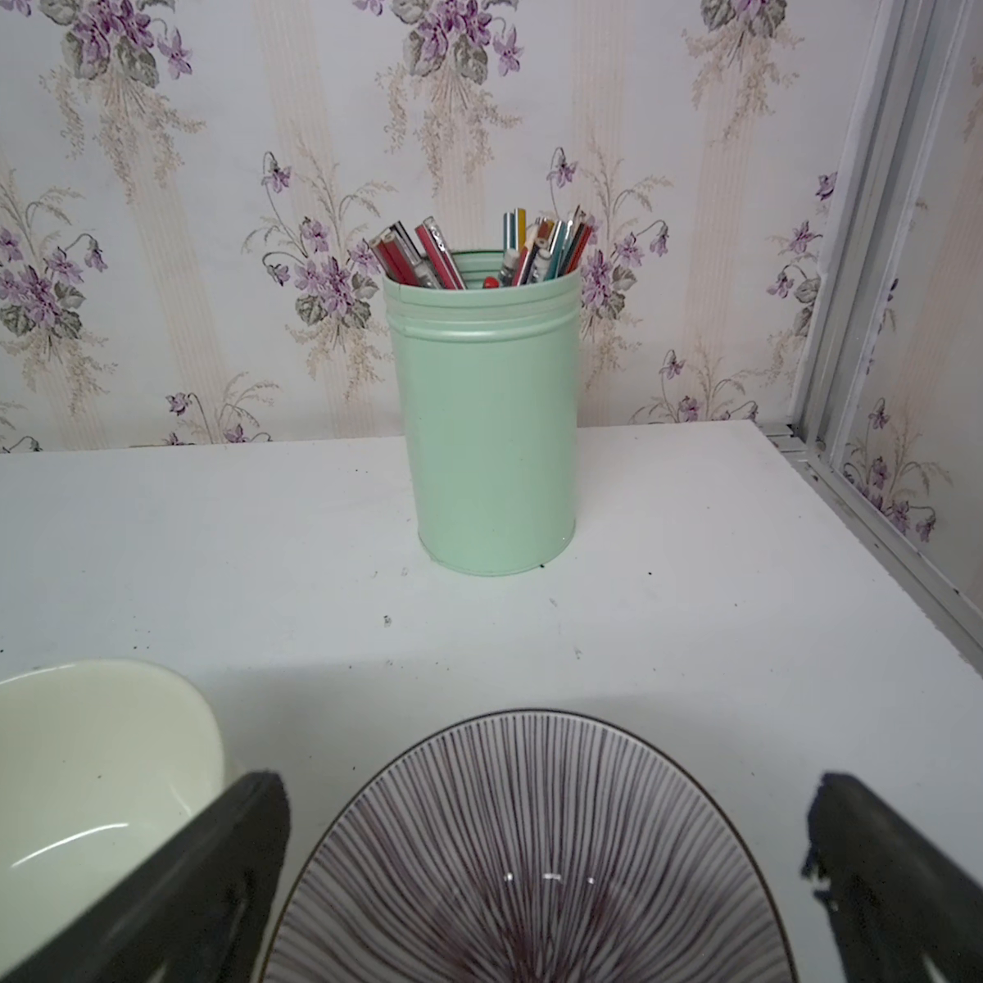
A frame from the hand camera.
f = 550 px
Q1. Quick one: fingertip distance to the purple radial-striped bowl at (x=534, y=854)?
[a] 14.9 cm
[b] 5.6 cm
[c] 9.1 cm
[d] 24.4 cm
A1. c

